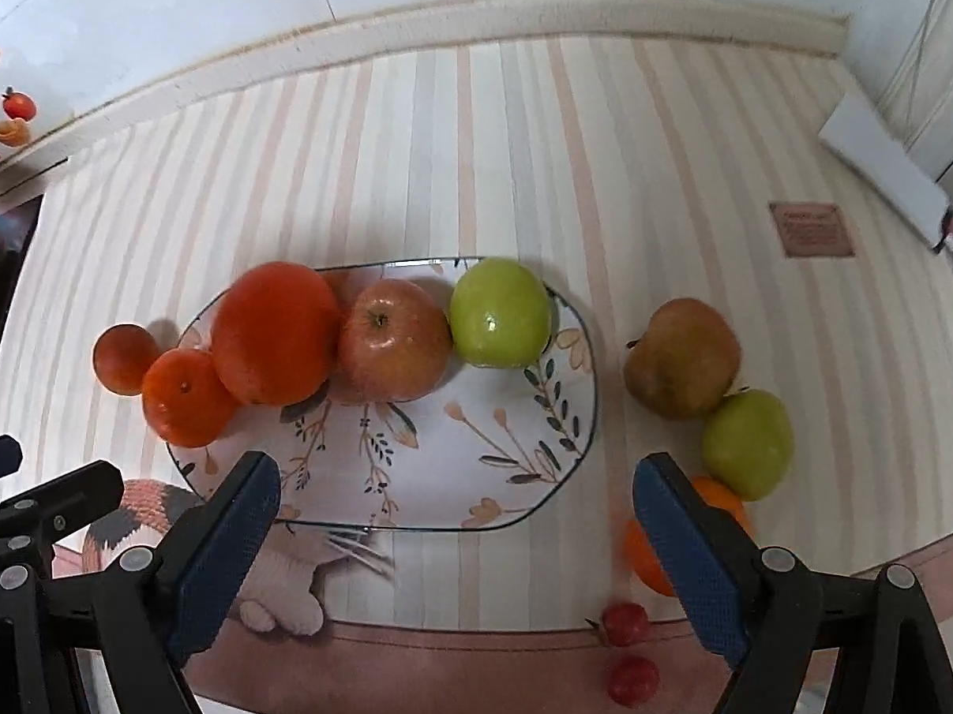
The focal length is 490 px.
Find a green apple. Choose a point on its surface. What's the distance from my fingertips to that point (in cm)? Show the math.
Where the fingertips would meet: pixel (458, 458), depth ≈ 12.9 cm
Green apple: pixel (500, 314), depth ≈ 24.2 cm
Ahead = object depth − fingertip depth = 24.2 − 12.9 = 11.3 cm
Right of the fingertips ≈ 2.2 cm
Down from the fingertips ≈ -4.1 cm
Distance = √(ahead² + right² + down²) = √(11.3² + 2.2² + (-4.1)²) = 12.2 cm
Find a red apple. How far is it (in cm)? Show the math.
Position in the image: (393, 339)
Opposite edges: (392, 401), (402, 280)
Span in the image = √((402 − 392)² + (401 − 280)²) = 121 px
Physical span ≈ 6.2 cm
Depth = focal length × physical span ÷ span in the image = 490 × 6.2 ÷ 121 = 25.1 cm
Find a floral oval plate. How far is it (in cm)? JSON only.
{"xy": [459, 468], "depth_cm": 26.5}
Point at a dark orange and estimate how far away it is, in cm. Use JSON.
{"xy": [125, 359], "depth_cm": 28.9}
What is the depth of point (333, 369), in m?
0.272
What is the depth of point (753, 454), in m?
0.206
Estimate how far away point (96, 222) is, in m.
0.411
